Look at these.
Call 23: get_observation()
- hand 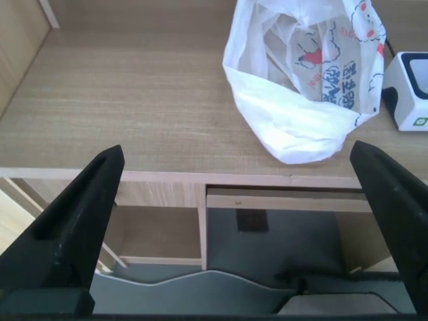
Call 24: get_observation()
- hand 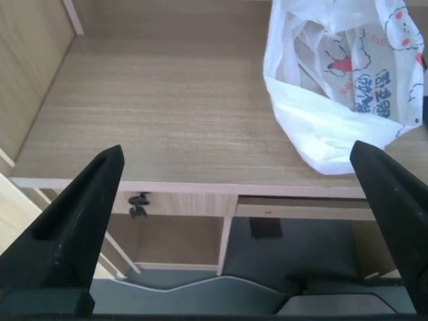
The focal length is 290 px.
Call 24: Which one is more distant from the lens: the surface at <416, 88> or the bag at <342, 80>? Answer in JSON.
{"answer": "bag at <342, 80>"}
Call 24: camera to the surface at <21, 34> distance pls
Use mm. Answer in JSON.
{"answer_mm": 412}
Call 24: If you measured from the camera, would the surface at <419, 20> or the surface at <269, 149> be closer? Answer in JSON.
{"answer": "surface at <269, 149>"}
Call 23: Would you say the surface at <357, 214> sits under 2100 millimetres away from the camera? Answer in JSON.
{"answer": true}
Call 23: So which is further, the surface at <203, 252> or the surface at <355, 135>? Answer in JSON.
{"answer": "surface at <203, 252>"}
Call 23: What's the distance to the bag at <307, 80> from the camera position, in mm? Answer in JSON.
{"answer_mm": 504}
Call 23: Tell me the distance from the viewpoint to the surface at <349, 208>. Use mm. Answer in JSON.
{"answer_mm": 528}
